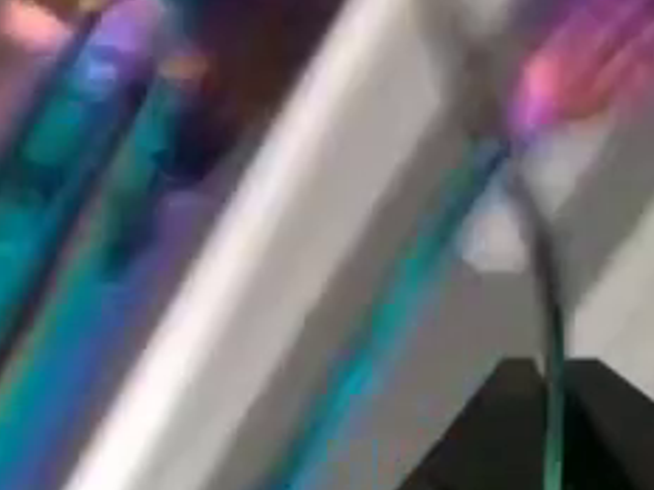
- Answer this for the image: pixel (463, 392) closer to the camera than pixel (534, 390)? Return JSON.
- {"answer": false}
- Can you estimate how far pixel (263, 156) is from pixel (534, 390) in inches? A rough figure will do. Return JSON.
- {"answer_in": 2}
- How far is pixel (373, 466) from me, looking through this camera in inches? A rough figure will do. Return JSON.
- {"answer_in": 6}
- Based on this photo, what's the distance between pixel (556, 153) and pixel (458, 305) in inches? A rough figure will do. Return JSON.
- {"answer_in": 1}
